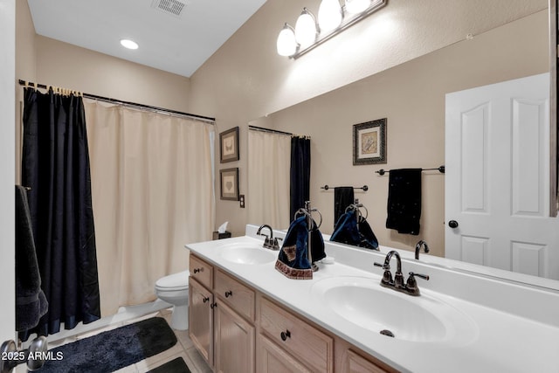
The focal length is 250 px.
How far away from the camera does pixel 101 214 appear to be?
2.06 m

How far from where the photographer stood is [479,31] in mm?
917

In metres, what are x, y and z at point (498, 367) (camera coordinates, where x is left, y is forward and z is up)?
(-0.51, 0.57, -0.42)

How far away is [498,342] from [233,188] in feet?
6.23

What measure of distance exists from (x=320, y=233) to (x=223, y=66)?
192 centimetres

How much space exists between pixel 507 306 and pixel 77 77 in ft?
11.3

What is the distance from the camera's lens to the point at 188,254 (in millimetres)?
2484

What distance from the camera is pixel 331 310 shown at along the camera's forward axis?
2.72ft

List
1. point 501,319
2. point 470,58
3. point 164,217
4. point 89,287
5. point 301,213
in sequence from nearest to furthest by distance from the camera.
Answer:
point 501,319, point 470,58, point 301,213, point 89,287, point 164,217

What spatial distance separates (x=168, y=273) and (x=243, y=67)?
79.8 inches

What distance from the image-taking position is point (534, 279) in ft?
2.70

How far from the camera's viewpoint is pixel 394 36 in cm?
113

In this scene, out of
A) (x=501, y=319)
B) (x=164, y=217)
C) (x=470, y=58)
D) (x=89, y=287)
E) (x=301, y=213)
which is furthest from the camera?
(x=164, y=217)

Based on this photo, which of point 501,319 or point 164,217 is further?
point 164,217

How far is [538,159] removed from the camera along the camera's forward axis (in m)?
0.80

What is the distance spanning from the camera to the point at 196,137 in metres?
2.49

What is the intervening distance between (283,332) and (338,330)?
29 cm

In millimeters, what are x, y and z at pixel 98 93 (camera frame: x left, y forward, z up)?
(1820, 2475, 930)

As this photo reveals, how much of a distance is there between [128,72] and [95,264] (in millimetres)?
1972

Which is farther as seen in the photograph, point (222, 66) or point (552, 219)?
point (222, 66)

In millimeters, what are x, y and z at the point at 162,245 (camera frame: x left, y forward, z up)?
(1111, 2348, -558)

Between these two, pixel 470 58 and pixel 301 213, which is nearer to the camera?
pixel 470 58

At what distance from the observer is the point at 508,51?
859 mm
